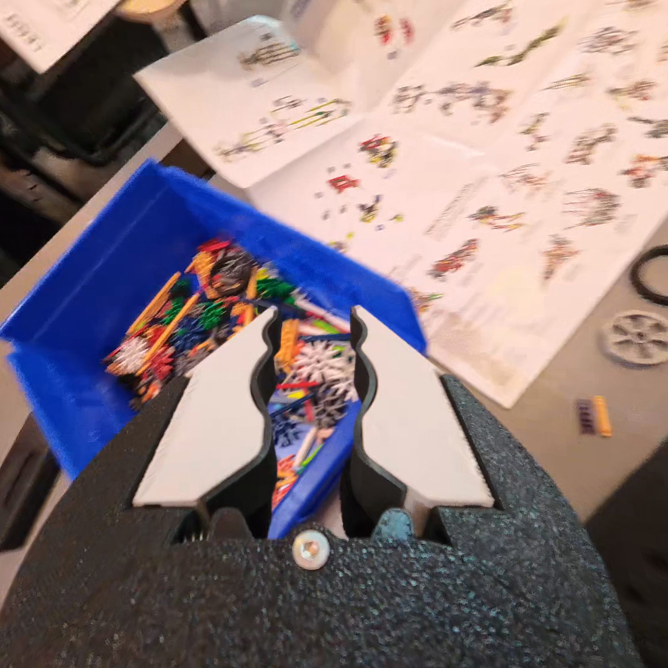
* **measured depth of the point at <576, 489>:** 20cm
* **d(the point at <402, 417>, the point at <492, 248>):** 24cm
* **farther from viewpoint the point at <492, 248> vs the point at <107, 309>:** the point at <107, 309>
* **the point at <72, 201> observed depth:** 159cm
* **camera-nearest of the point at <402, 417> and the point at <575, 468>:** the point at <402, 417>
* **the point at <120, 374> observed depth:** 33cm
